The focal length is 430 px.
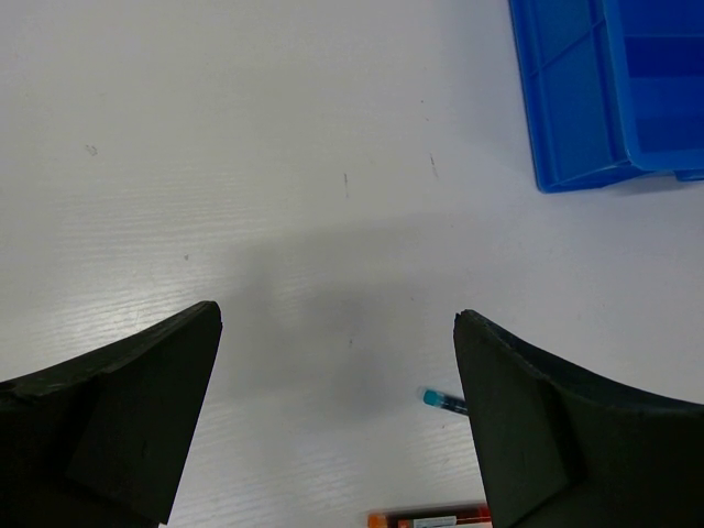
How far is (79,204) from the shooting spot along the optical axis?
0.821 feet

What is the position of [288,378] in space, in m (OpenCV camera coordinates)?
(-0.040, 0.069, 0.271)

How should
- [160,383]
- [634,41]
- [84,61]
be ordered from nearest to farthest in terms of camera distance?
[160,383], [84,61], [634,41]

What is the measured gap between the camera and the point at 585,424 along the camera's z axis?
6.5cm

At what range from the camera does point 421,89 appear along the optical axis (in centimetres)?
30.5

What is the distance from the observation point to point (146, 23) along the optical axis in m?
0.265

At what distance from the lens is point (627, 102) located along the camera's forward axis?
240mm

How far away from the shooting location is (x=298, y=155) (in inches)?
11.08

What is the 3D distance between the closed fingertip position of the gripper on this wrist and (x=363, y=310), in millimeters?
136

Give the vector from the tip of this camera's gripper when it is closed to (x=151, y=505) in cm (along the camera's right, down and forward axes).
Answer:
(-4.2, 4.0, -4.7)

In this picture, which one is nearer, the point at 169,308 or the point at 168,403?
the point at 168,403

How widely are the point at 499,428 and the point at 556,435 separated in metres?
0.030

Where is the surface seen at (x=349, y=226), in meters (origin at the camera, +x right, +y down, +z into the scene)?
(-0.002, -0.028, 0.286)

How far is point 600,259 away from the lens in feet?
1.080

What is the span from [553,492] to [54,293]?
26.7cm

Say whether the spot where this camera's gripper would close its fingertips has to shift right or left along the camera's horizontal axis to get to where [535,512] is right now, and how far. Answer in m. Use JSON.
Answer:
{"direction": "right", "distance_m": 0.042}

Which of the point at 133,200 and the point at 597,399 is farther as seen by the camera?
the point at 133,200

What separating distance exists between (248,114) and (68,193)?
4.55 inches

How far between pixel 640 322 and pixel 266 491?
0.302 m

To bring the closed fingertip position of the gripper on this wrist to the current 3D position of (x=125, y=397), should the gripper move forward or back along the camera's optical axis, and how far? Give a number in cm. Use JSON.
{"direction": "back", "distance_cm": 5.9}

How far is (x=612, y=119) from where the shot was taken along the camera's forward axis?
9.77 inches

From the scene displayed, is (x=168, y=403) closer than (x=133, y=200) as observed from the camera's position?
Yes

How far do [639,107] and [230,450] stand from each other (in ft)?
1.299

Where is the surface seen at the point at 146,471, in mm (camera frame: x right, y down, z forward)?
(-48, 48, 100)

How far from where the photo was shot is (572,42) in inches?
10.57

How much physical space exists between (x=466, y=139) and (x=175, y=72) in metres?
0.200

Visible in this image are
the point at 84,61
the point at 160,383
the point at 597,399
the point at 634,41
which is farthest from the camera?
the point at 634,41
